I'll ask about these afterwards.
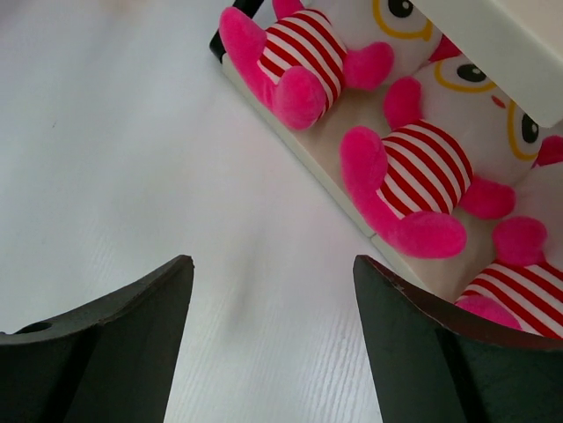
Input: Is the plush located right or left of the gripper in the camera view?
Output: right
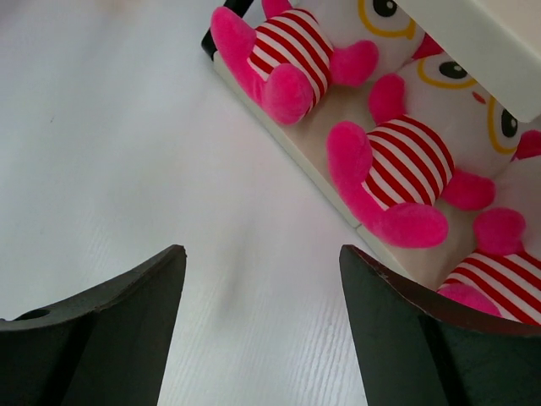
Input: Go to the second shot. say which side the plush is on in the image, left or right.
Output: right
